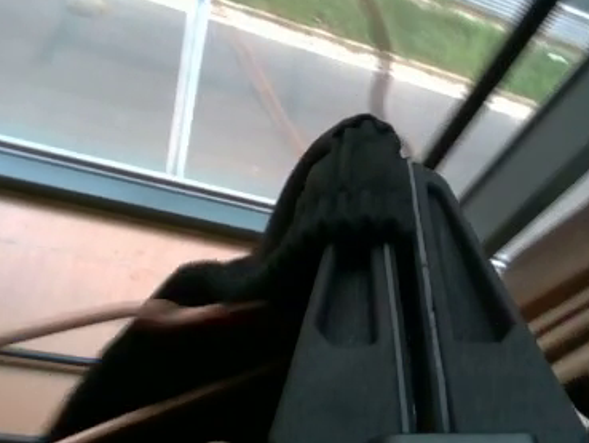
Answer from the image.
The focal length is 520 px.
For this image, determine the depth of the surface at (487, 179). (in cm) Answer in a sentence. -> The photo places the surface at (487, 179) at a depth of 121 cm.
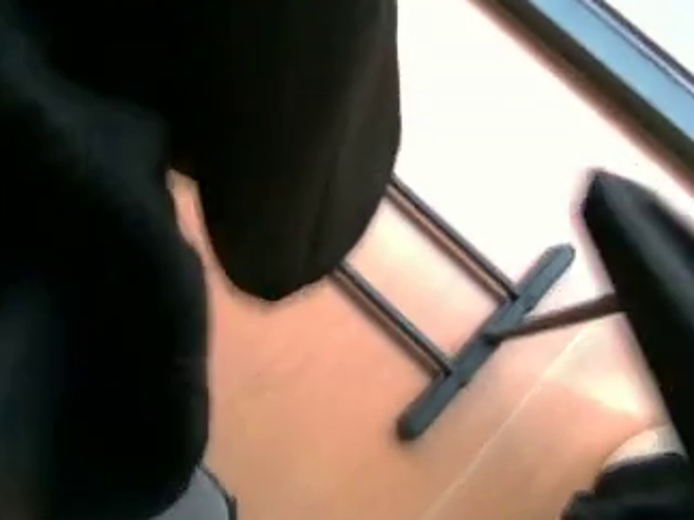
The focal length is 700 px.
For this image, determine the depth of the surface at (566, 276). (in cm) Answer in a sentence. -> The photo places the surface at (566, 276) at a depth of 113 cm.
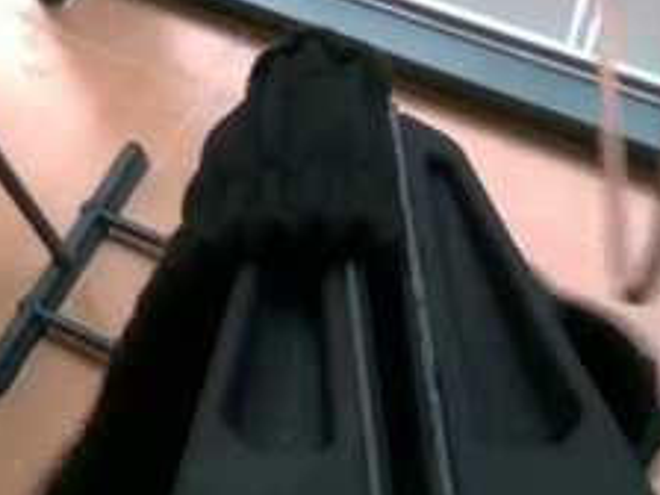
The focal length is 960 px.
For this image, determine the depth of the surface at (514, 160). (in cm) Answer in a sentence. -> The photo places the surface at (514, 160) at a depth of 133 cm.
